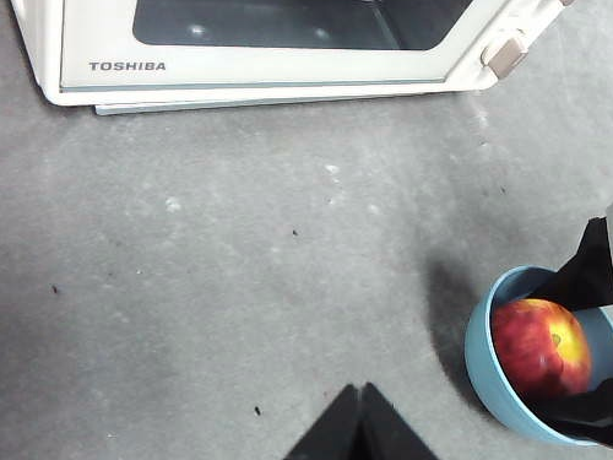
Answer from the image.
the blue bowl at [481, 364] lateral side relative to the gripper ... Right
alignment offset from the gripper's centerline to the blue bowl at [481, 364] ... Right 2.9 in, down 4.3 in
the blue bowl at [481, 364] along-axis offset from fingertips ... 7.9 in
